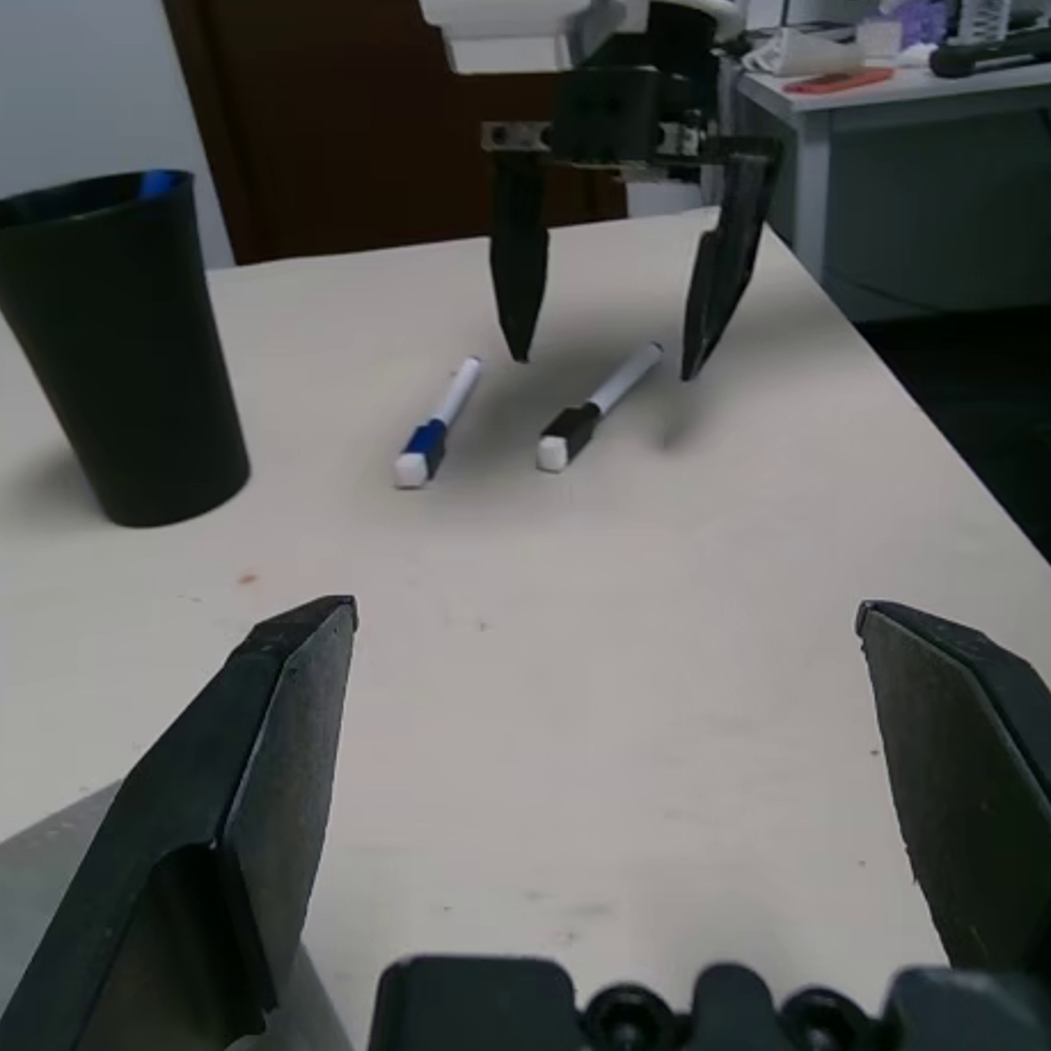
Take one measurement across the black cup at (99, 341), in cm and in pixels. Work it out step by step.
Physical size ≈ 13.1 cm
Edge pixels: (68, 186), (136, 525)
Size in pixels = √((136 − 68)² + (525 − 186)²) = 346 px
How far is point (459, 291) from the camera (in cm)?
54.2
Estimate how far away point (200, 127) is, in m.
1.909
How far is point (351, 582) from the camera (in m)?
0.296
